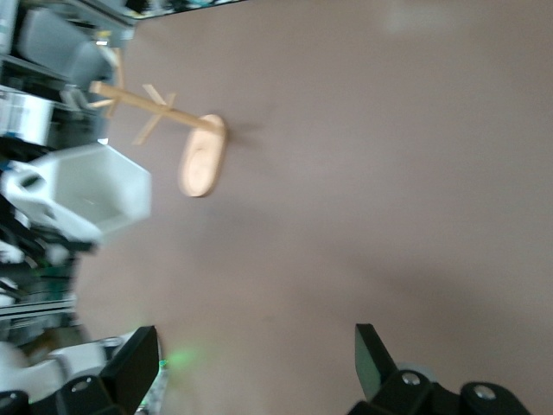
[request] which is nearer, the point at [357, 366] or the rack at [194, 147]
[reply] point at [357, 366]
[request] Can you see whether the point at [494, 340] or the point at [48, 359] is farther from the camera?
[reply] point at [48, 359]
[request] Depth of the point at [484, 285] from the viewer? (Unit: cm) Leave out the unit.
[reply] 44.7
[request] whether the point at [375, 193] is farther from the viewer than the point at [491, 343]
(yes/no)
[reply] Yes
[request] please estimate depth for the point at [459, 77]
(Unit: cm) Leave out the unit.
[reply] 49.4
[request] How far is it from the rack at [194, 147] over to the point at [375, 193]? (Unit: cm) Leave out the unit.
[reply] 53.7
